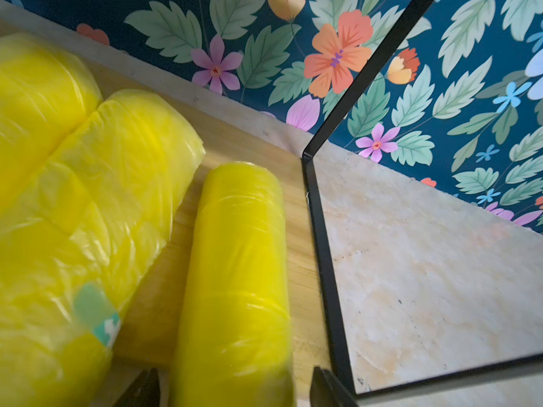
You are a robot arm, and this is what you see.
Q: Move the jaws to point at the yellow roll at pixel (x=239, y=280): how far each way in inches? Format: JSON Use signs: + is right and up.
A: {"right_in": 0.0, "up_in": 0.9}
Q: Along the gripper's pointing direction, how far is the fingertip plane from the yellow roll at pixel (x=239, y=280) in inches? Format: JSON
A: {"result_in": 1.0}
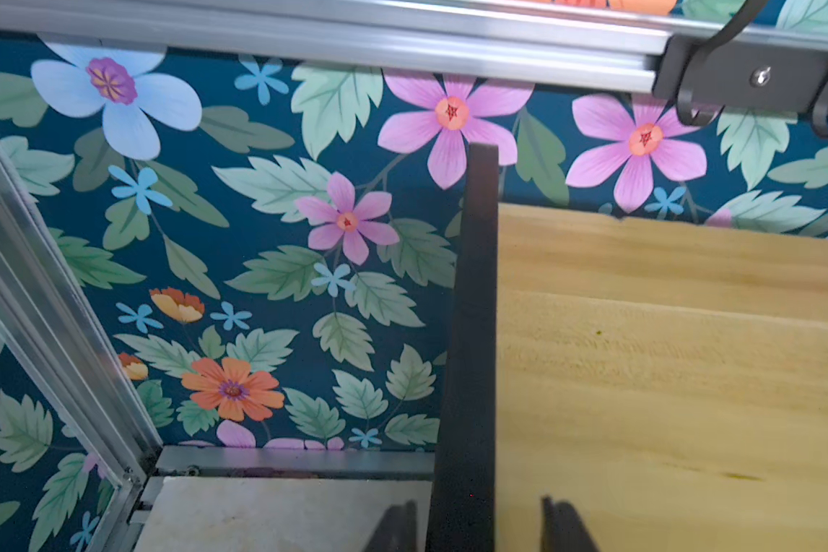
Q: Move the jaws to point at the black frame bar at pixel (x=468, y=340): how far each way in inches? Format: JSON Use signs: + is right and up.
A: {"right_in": -0.2, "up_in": 0.5}
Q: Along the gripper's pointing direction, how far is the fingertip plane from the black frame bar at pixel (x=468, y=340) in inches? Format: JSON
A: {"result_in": 1.6}
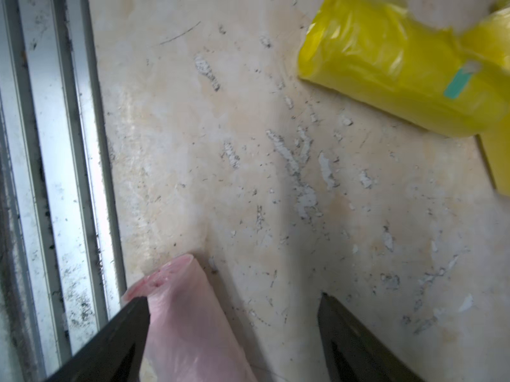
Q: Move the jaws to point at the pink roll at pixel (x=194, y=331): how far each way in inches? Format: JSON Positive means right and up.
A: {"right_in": -0.9, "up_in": -1.9}
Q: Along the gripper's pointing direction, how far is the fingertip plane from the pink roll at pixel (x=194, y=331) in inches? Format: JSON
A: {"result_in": 0.7}
